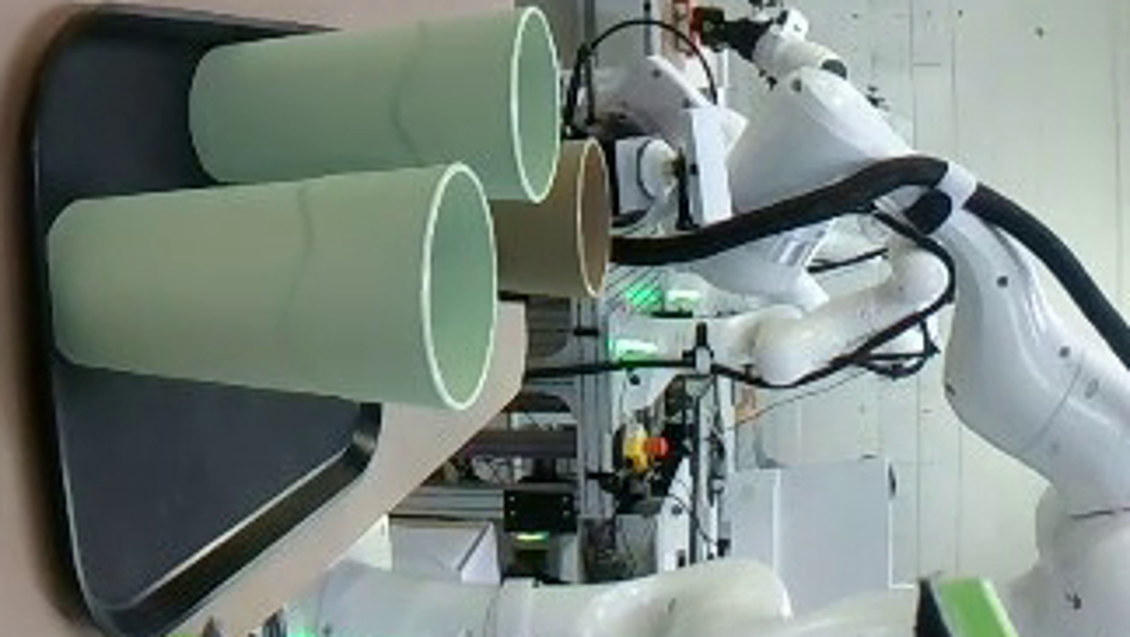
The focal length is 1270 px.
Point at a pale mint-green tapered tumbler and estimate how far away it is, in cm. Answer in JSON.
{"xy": [351, 281], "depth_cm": 40.7}
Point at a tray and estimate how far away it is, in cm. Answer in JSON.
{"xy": [173, 481], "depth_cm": 53.3}
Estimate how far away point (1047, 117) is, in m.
5.056
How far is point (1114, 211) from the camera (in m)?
5.056
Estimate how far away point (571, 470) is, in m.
2.454
